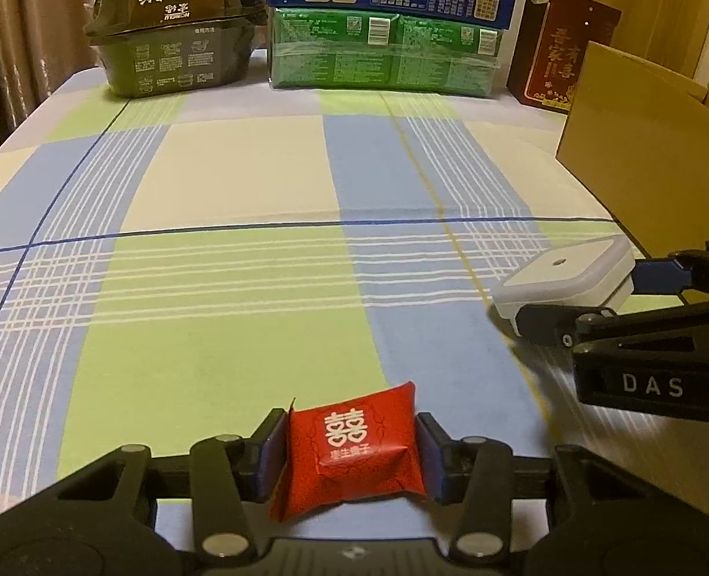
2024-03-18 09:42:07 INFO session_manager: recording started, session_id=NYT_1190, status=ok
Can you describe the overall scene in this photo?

A black gripper holds a small shiny wrapped item over a table covered with a checked cloth in green, blue and cream. Packaged goods and boxes stand along the far edge, and a pale, rounded device and a plain cardboard box are on the right. A curtain hangs in the background on the left.

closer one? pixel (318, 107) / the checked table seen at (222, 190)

The checked table seen at (222, 190).

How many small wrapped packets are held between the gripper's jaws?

One

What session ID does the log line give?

NYT_1190

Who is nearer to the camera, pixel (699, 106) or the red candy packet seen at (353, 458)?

The red candy packet seen at (353, 458).

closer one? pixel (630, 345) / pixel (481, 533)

Pixel (481, 533).

